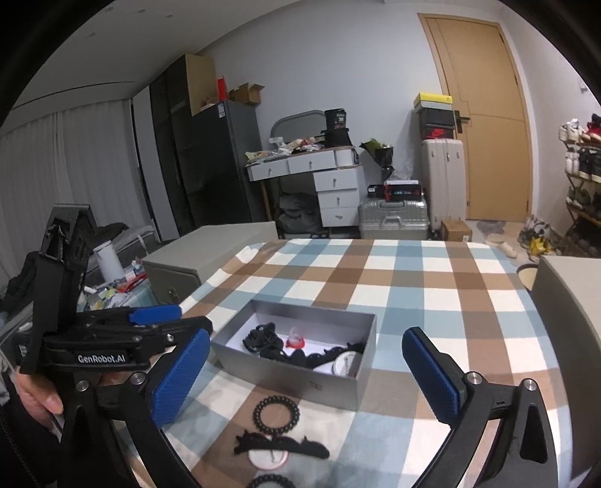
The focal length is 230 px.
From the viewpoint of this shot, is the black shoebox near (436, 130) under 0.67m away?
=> no
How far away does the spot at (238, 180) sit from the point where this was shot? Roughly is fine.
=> 2.0m
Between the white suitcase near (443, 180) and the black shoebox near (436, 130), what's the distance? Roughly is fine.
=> 0.4m
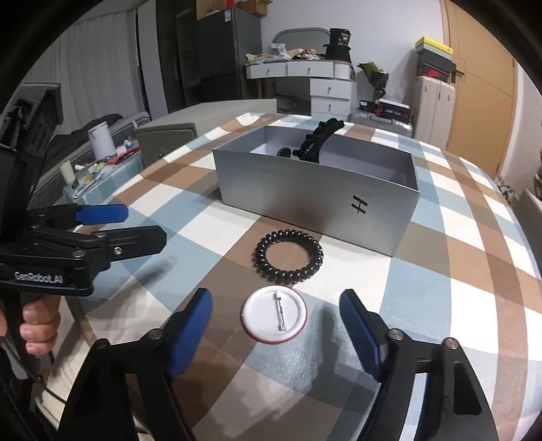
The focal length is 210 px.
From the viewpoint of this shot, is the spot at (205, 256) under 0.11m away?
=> no
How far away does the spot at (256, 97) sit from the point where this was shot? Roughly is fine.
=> 1.8m
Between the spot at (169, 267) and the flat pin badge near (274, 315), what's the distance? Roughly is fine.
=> 0.1m
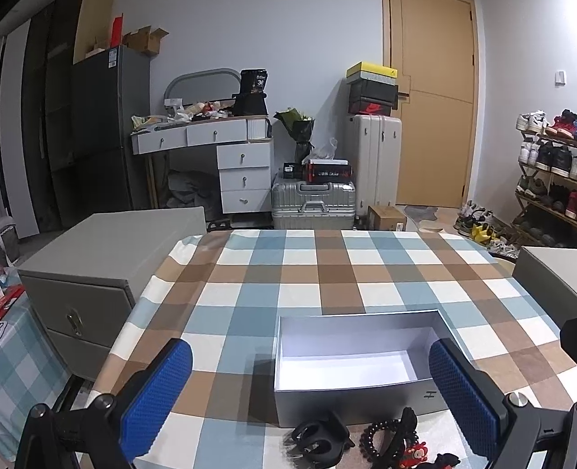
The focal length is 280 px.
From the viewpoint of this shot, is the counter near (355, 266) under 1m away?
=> yes
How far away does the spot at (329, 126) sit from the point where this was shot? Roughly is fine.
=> 2.0m
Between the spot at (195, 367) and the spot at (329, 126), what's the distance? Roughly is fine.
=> 2.1m
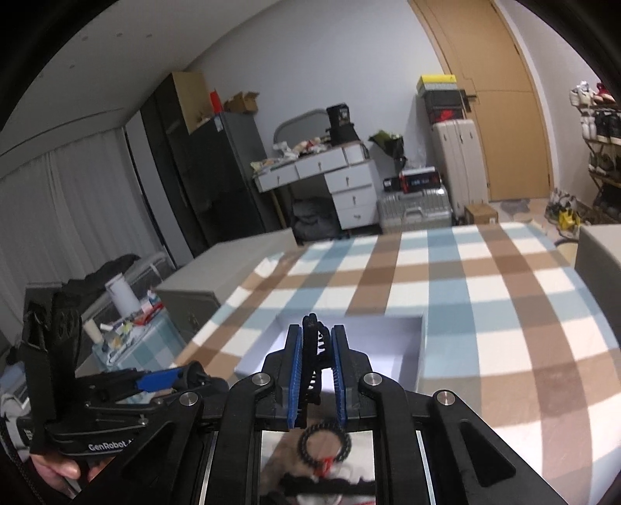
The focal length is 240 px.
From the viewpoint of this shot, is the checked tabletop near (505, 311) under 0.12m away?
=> no
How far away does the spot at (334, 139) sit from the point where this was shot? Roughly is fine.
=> 1.6m
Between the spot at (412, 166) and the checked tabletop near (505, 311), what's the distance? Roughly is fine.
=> 1.6m
